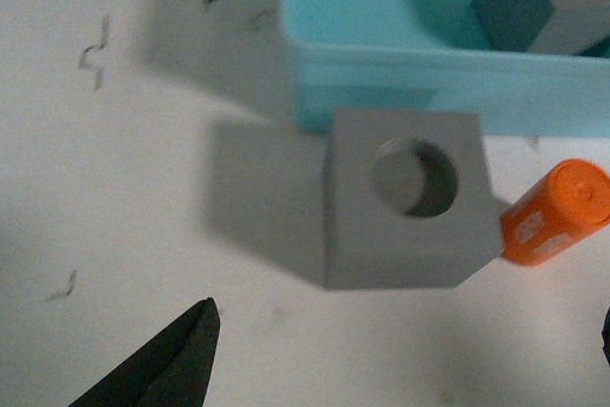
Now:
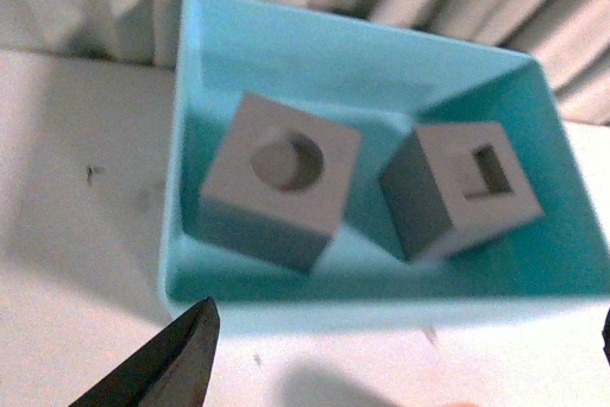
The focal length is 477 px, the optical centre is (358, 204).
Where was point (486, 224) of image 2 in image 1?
[591, 10]
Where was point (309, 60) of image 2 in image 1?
out of view
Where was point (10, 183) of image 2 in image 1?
[143, 11]
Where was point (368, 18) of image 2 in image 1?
out of view
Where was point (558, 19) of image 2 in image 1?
out of view
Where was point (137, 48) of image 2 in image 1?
out of view
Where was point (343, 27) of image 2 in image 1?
out of view
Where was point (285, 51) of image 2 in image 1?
out of view
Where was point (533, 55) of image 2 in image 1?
out of view
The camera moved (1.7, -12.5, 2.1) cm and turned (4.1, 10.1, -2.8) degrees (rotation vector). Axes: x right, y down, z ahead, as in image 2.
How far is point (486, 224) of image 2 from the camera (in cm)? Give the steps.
In image 1: (591, 10)
Lens distortion: small
With the camera's turn undone = (591, 10) rotated by (-4.1, -10.1, 2.8) degrees = (497, 69)
Disparity in y = 69 - 224 = -155 px
Pixels from centre = 69 - 204 = -135 px
Depth = (focal length × move down - pixels from centre × move ahead) / disparity = (477 × (-12.5) - (-135) × 2.1) / (-155) = (-5962.5 - (-283.5)) / (-155) = -5679 / (-155) = 36.6 cm
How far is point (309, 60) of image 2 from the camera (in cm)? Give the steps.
In image 1: out of view, so can't triangulate
Estimated depth ≈ 41.3 cm
